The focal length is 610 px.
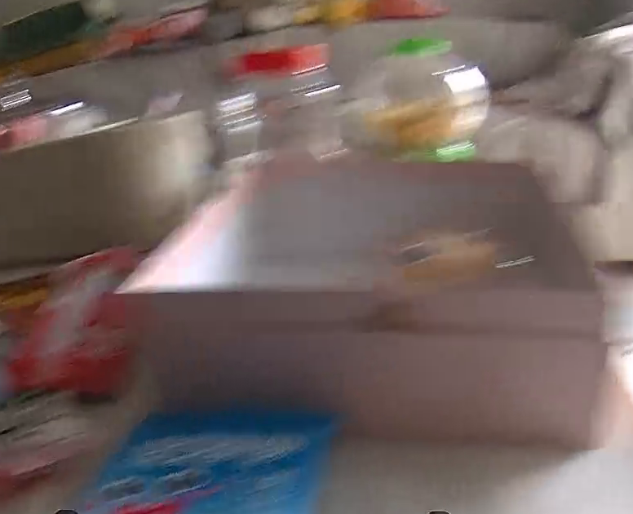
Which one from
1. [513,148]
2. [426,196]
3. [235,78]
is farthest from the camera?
[513,148]

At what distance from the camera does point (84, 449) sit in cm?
25.0

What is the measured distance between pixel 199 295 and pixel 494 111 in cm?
161.4

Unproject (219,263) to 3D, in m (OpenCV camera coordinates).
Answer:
(-0.055, 0.003, 0.342)

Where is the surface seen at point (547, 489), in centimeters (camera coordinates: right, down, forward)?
(9.0, 8.4, 20.8)

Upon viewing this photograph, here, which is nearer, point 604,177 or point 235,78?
point 235,78

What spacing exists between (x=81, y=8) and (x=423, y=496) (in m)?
2.31

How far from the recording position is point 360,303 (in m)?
0.23

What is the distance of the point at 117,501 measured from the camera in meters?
0.19

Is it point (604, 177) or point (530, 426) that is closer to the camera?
point (530, 426)

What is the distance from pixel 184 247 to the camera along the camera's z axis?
297 mm

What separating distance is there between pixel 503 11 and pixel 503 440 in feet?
7.47

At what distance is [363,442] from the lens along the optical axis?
0.24 metres

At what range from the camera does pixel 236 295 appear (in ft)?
0.78

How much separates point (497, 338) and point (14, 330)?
0.28m

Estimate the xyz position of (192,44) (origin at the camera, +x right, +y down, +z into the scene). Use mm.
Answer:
(-432, -796, 2121)

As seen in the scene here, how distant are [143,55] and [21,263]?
73.20 inches

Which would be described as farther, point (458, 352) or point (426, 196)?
point (426, 196)

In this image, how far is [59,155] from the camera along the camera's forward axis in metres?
0.45

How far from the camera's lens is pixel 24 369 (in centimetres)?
29.1

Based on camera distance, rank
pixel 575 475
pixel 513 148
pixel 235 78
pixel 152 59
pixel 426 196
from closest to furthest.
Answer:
pixel 575 475
pixel 426 196
pixel 235 78
pixel 513 148
pixel 152 59

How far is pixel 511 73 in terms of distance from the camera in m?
2.03

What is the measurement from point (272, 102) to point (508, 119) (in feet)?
4.21
